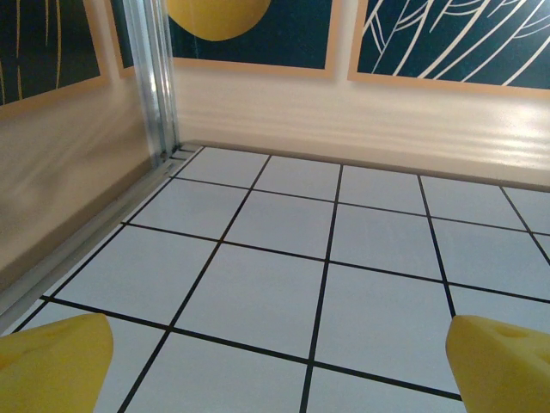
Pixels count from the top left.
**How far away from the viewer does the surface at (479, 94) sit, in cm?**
Around 41.6 cm.

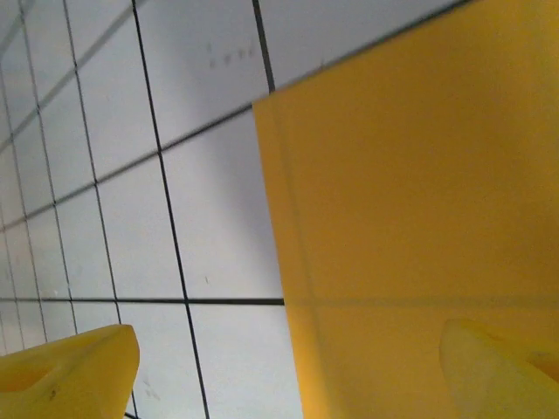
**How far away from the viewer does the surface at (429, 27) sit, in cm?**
Around 12.0 cm.

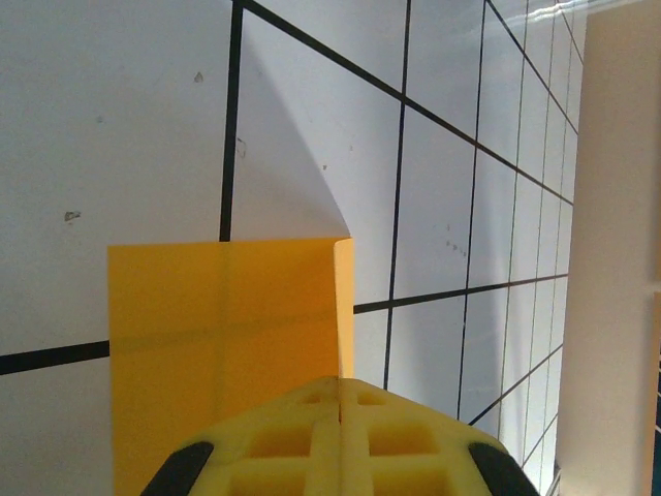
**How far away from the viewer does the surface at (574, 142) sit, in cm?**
Around 56.2 cm.

